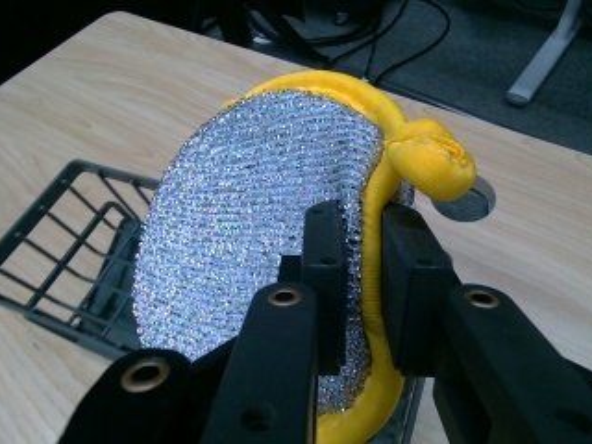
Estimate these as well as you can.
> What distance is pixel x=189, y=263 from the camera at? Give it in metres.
It's roughly 0.128 m from the lens.
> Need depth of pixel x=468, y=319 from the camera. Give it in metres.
Roughly 0.064 m.
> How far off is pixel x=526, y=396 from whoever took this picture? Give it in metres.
Estimated at 0.048 m.
